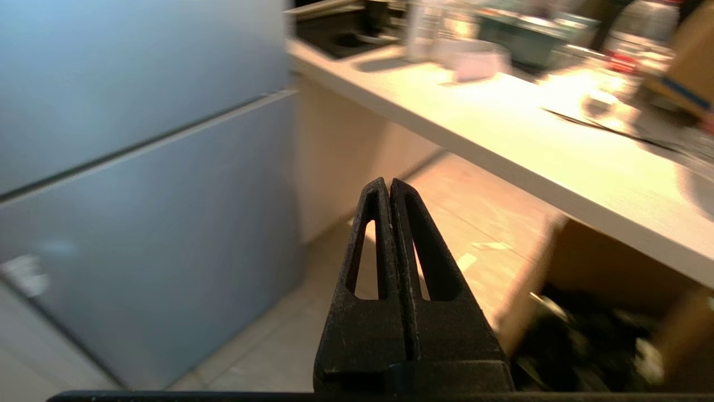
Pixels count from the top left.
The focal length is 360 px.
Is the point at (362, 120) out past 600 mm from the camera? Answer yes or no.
Yes
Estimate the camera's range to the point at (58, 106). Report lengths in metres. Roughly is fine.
Approx. 0.50 m
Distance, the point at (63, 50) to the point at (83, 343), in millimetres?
Approx. 595 mm
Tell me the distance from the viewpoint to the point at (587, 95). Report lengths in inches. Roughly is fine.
Approx. 29 in
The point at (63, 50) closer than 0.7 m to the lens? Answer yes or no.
Yes
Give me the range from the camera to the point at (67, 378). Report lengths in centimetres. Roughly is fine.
Approx. 84 cm
